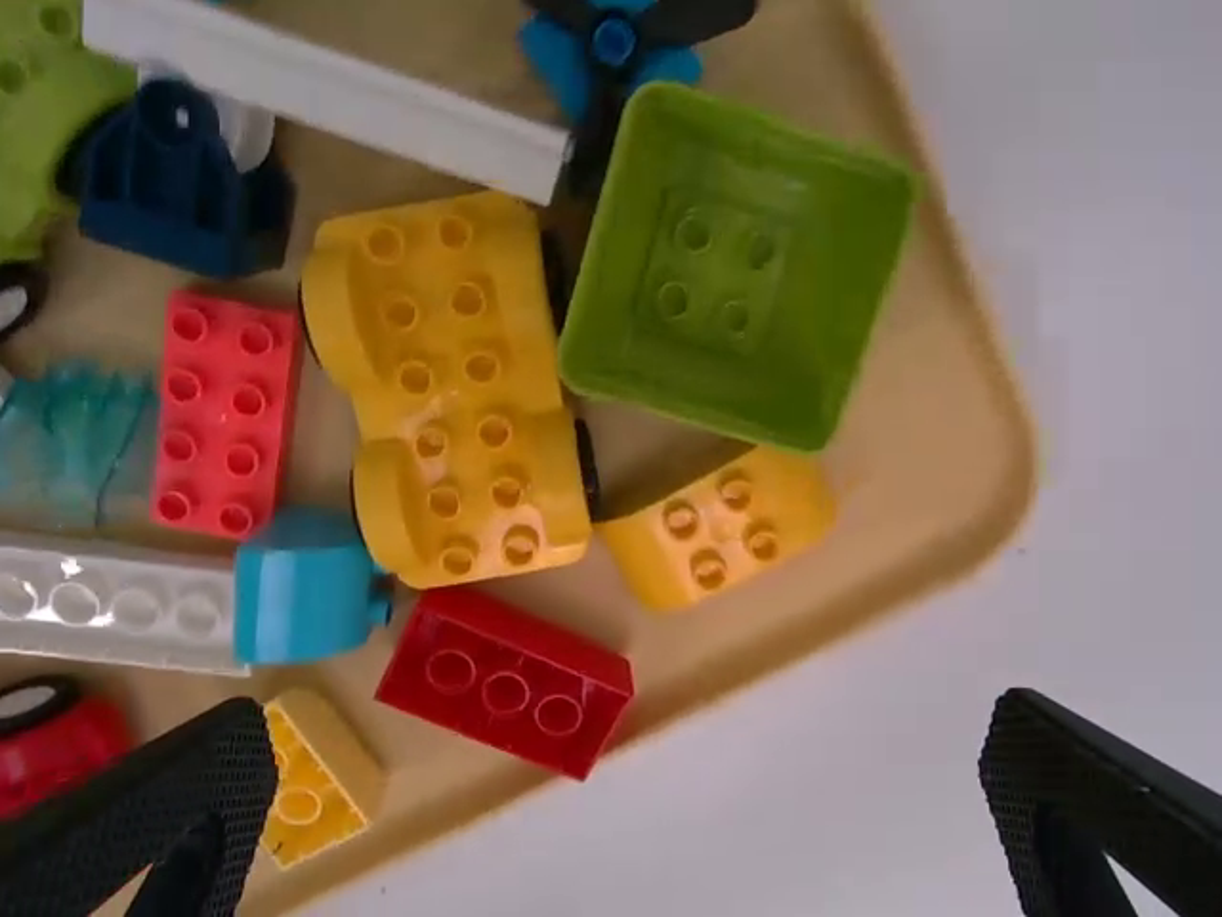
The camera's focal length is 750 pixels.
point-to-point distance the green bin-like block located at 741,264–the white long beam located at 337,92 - 9.5 centimeters
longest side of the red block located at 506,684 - 6.5 centimeters
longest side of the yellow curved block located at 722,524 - 6.1 centimeters
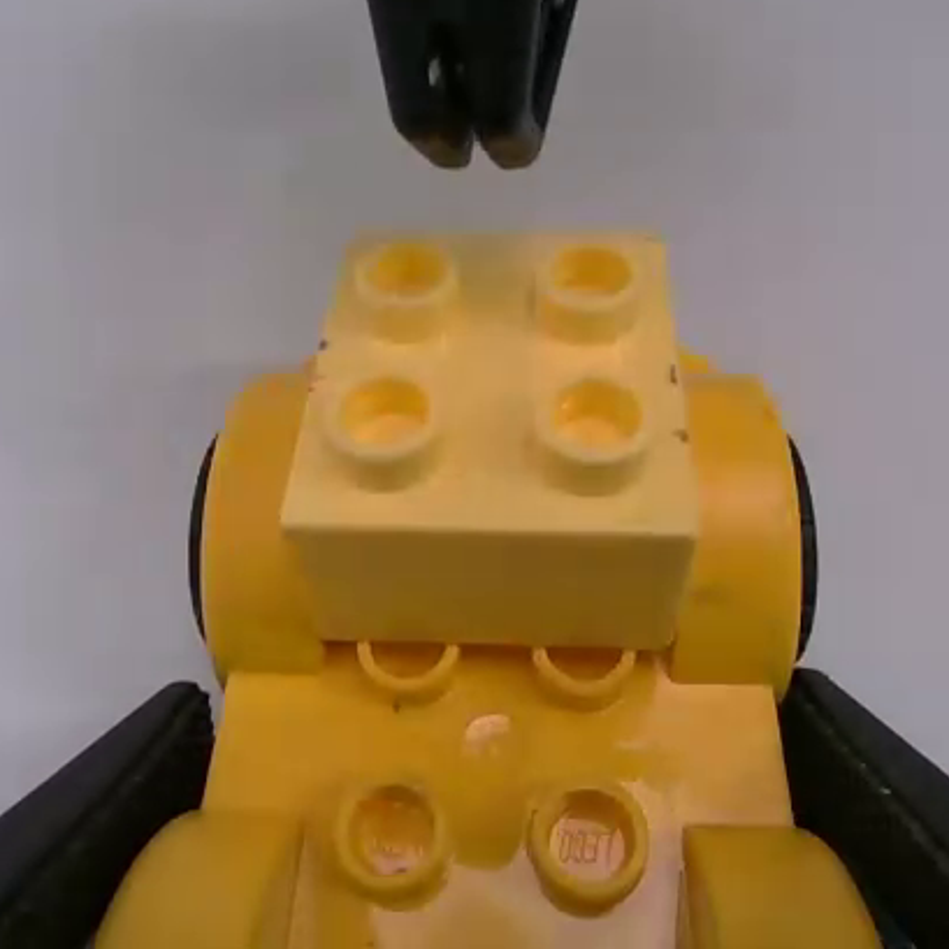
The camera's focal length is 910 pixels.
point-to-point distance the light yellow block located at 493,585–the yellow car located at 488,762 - 1.6 centimeters
